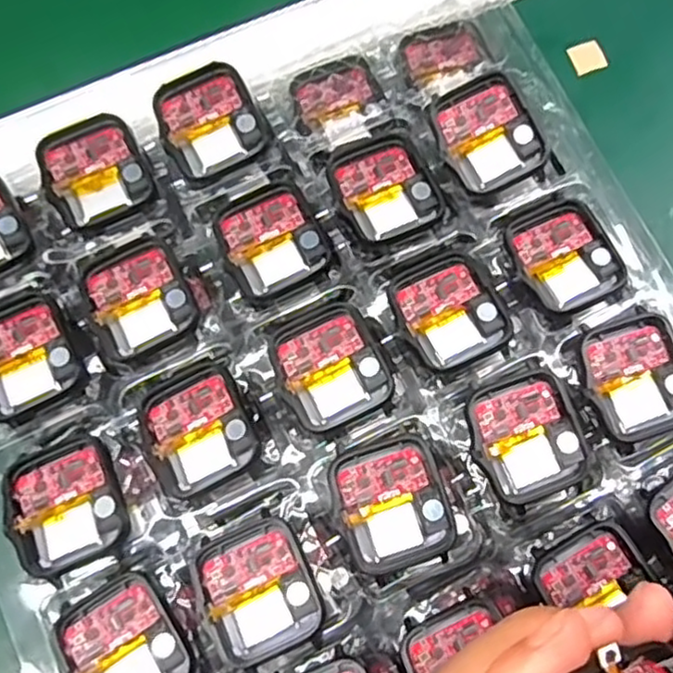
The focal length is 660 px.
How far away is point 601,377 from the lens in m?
0.228

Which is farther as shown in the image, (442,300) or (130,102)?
(130,102)

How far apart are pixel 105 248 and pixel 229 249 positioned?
0.048 m

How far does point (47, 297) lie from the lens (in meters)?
0.268

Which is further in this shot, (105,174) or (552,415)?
(105,174)

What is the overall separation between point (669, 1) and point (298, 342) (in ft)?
0.838

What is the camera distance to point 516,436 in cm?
22.6

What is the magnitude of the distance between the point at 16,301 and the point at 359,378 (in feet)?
0.436

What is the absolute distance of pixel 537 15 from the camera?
324 mm

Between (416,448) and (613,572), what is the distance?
0.081 m

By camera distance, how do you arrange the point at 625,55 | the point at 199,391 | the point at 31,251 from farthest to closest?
the point at 625,55 → the point at 31,251 → the point at 199,391

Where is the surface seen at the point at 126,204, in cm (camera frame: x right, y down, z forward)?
(-8.0, -5.0, 27.8)

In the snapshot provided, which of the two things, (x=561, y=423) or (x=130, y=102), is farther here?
(x=130, y=102)

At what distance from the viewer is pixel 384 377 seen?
9.51 inches

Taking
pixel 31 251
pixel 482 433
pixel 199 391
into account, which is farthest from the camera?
pixel 31 251

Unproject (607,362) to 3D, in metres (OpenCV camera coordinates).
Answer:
(0.098, 0.009, 0.229)

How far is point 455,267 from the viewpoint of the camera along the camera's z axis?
0.834 feet

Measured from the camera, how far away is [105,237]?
274 mm

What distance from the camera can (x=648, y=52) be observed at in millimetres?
319

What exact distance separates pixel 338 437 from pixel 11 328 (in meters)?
0.128

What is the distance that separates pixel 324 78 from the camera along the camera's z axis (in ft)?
0.958

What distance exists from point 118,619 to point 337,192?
0.173 metres

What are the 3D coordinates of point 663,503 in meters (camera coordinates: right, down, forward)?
(0.116, 0.059, 0.219)
